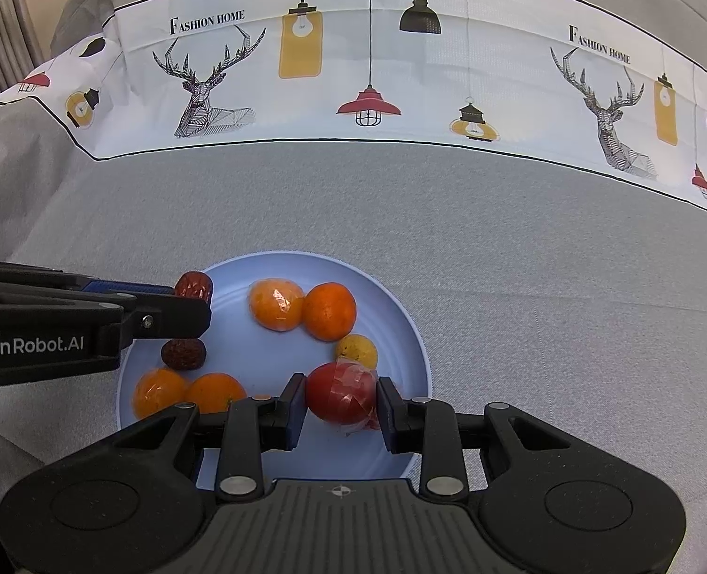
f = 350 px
1. Give the depth of the point at (386,354) relative to the camera.
22.2 centimeters.
2. Is the point at (309,272) in excess of 30 centimeters from the lens? Return a boolean.
False
3. Work out how far the point at (430,351) is from the camera's viewpoint.
23.5 centimeters.
4. Which is nearer in depth, the point at (144,300) or the point at (535,380)?
The point at (144,300).
5. I'd like the distance from the camera to the point at (179,109).
44.4 centimeters.
6. Please report the distance between the lens and the point at (505,171).
35.9 centimeters.
7. how far the point at (505,171) from the point at (144,300)
37.6 centimeters.
